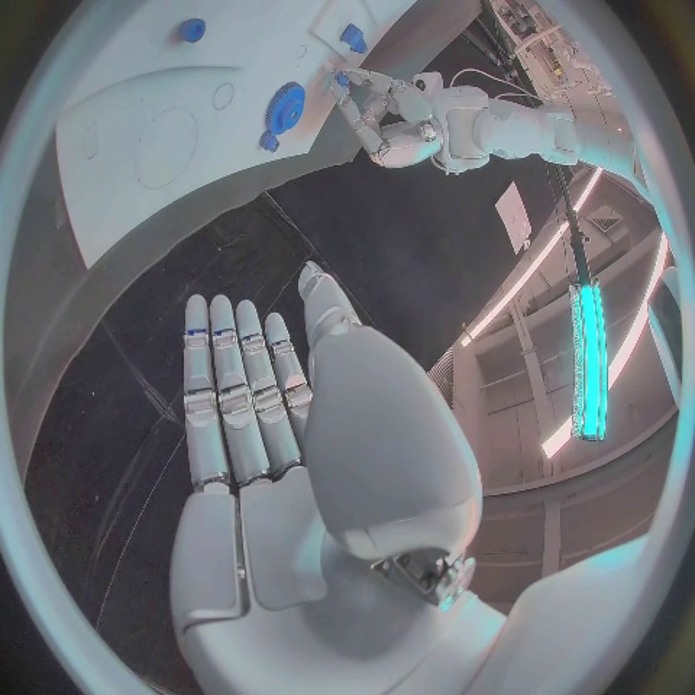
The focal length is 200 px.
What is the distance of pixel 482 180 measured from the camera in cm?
70.2

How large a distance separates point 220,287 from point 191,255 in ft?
0.50

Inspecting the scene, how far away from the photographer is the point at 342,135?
0.38 metres

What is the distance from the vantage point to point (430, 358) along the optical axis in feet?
3.64

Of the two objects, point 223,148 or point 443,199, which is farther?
point 443,199

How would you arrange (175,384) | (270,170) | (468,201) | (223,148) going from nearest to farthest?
1. (223,148)
2. (270,170)
3. (175,384)
4. (468,201)

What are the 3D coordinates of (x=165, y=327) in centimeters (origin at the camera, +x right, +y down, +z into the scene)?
(-58.7, -4.9, 49.4)

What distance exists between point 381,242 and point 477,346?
2.68m

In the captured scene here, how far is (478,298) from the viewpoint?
0.95 meters

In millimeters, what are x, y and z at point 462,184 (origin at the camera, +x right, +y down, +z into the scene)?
(612, -652, 734)

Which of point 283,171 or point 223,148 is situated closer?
point 223,148

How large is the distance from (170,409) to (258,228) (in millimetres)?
669

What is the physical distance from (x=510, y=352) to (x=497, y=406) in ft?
2.19

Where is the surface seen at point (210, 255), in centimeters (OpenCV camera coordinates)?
(-49.1, -27.5, 60.7)

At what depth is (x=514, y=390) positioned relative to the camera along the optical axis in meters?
2.09

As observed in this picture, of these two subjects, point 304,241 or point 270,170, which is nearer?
point 270,170

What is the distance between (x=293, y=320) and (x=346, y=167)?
0.63 m

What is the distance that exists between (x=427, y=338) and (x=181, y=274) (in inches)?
47.30

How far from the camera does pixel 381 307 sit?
3.315 ft

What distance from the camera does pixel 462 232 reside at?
2.715 feet

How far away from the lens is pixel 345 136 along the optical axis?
398 millimetres

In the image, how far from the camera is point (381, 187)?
0.79 metres

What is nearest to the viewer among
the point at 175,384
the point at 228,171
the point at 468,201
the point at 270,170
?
the point at 228,171
